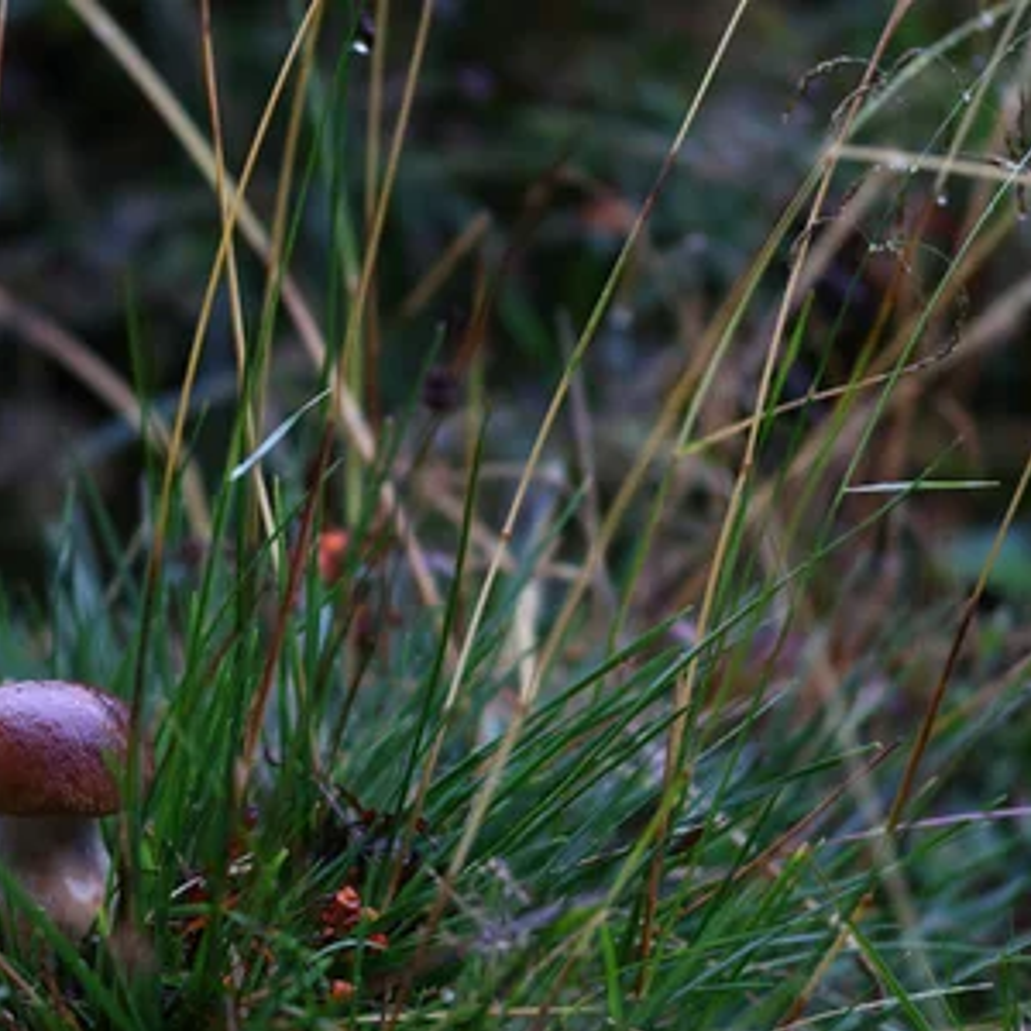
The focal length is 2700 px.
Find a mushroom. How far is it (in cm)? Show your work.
Position in the image: (46, 788)
Opposite edges: (25, 685), (73, 933)
Size in the image = √((73 − 25)² + (933 − 685)²) = 253 px
True size ≈ 7.2 cm
Distance from the camera = focal length × true size ÷ size in the image = 2700 × 7.2 ÷ 253 = 76.8 cm
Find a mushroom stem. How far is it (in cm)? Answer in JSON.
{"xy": [53, 864], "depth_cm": 78.6}
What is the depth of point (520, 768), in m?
0.805
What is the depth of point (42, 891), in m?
0.782
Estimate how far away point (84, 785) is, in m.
0.764
